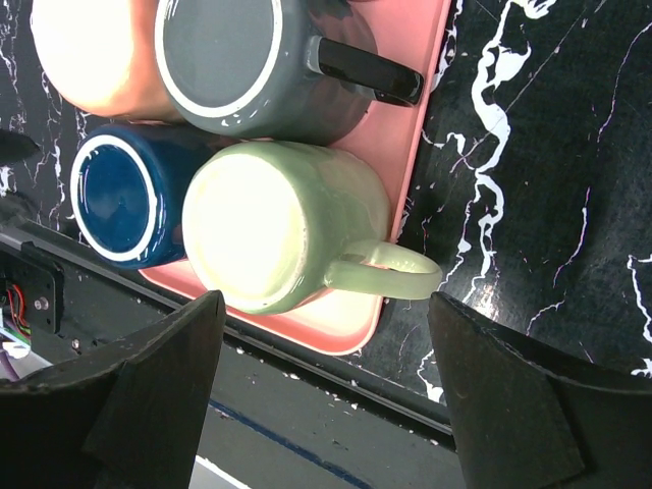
Q: Depth of the dark blue mug located at <134, 170> from the viewer?
A: 209 mm
Q: For my lab report, what is the width of the light green mug located at <286, 219>?
A: 72 mm
Q: What is the real-world size of the light green mug located at <286, 219> at its longest?
A: 111 mm
Q: Which is the more distant of the light green mug located at <286, 219> and the pink tray?
A: the pink tray
